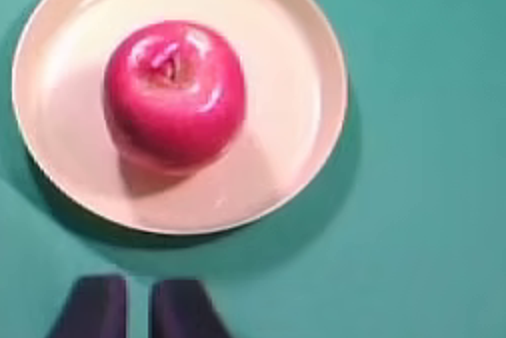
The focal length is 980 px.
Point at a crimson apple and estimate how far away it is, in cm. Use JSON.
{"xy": [179, 93], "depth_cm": 48.0}
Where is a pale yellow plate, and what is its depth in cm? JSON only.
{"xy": [293, 39], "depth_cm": 56.9}
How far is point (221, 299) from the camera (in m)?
0.500
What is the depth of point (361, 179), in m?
0.533
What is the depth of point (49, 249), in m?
0.515
